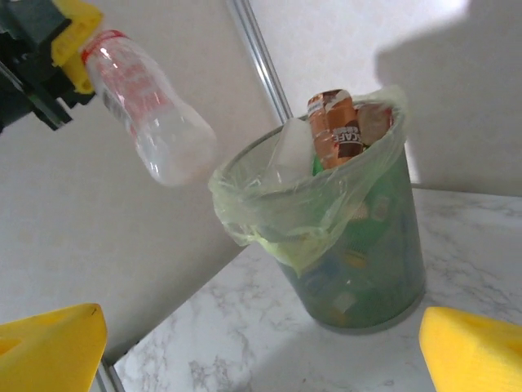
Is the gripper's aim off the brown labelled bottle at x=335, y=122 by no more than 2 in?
no
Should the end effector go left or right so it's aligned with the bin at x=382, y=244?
right
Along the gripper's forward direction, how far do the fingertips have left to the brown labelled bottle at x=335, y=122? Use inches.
12.9 in
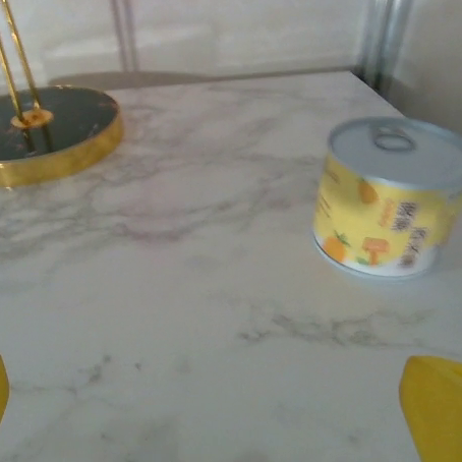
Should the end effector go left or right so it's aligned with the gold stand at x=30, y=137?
left
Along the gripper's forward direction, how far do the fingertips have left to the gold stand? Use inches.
9.9 in
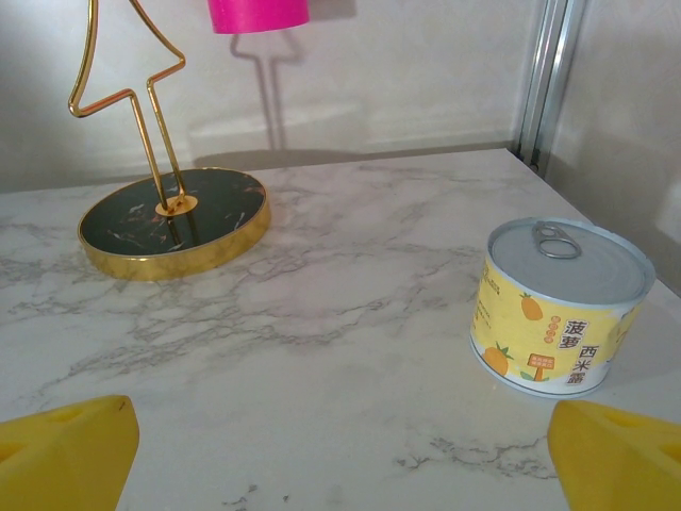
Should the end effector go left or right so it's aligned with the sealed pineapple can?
right
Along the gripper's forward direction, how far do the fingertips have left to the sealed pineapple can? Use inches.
3.4 in
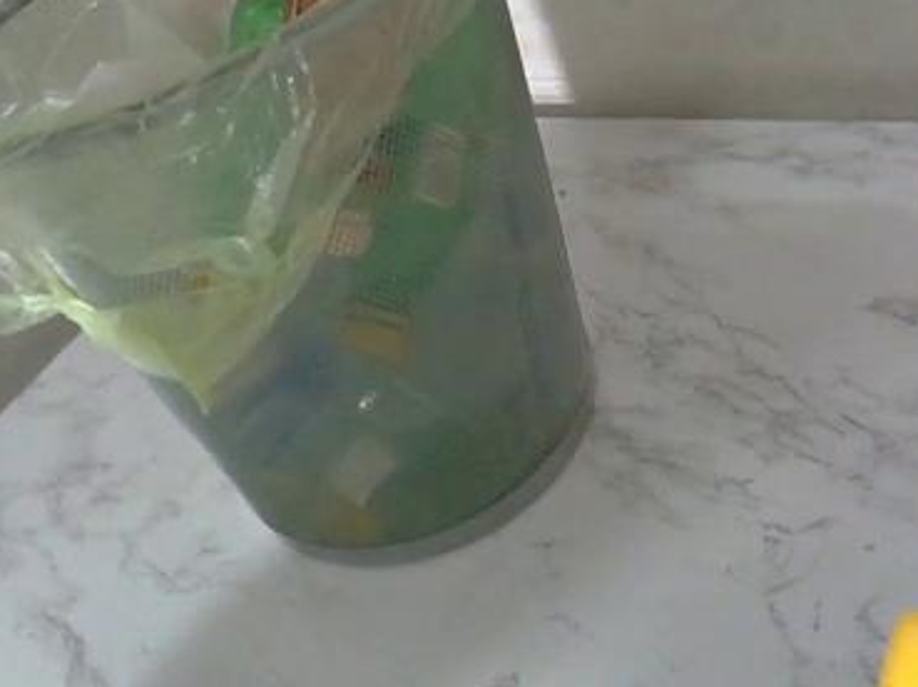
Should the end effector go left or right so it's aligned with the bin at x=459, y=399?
right
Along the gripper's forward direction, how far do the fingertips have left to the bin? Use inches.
11.8 in
